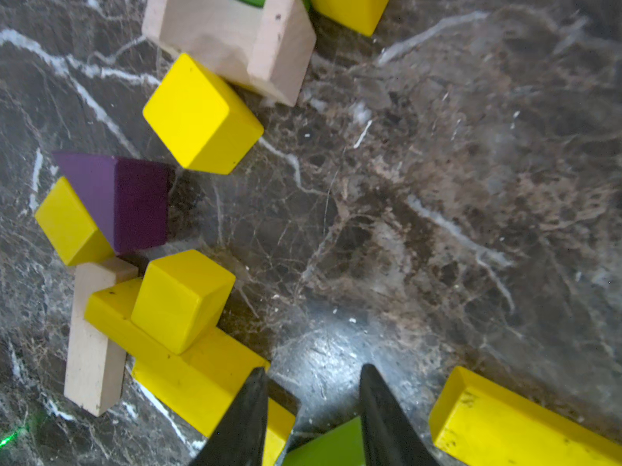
far object the yellow bar at column 506, row 424 vs the surface at column 239, row 445 - The yellow bar at column 506, row 424
far object the surface at column 498, row 216 vs the lime-green block at column 328, row 444 - The lime-green block at column 328, row 444
far object the surface at column 334, row 134 vs the surface at column 176, row 418 - The surface at column 176, row 418
measured depth of the surface at column 316, row 82 - 0.12 m
camera depth of the surface at column 219, row 160 - 0.12 m
the surface at column 455, row 293 observed depth - 0.11 m
